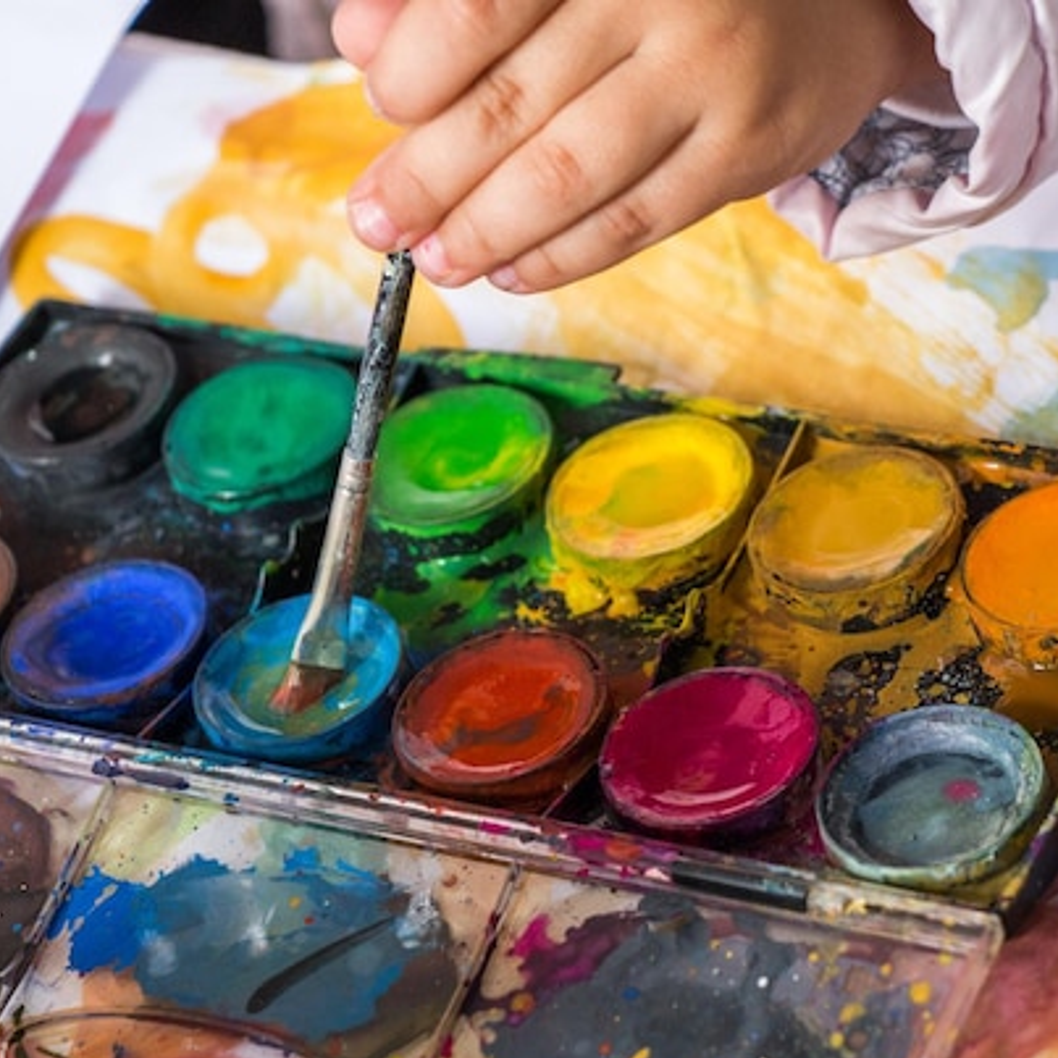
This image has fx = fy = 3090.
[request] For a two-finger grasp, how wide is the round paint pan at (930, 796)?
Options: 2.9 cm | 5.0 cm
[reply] 2.9 cm
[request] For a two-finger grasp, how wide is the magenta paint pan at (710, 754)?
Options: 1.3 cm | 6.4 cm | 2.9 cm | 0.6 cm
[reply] 2.9 cm
